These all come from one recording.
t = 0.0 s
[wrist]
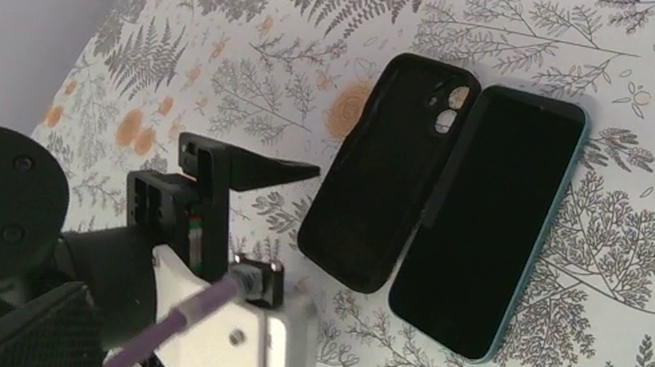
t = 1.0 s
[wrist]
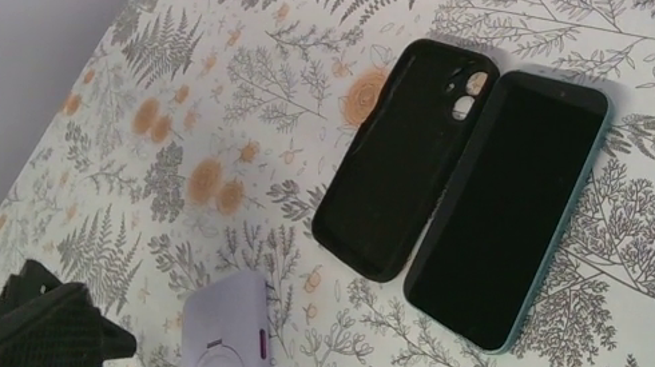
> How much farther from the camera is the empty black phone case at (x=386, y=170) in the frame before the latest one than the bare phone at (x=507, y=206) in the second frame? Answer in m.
0.064
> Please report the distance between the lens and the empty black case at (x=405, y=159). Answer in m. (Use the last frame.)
0.363
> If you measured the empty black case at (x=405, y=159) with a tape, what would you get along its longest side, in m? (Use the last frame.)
0.153
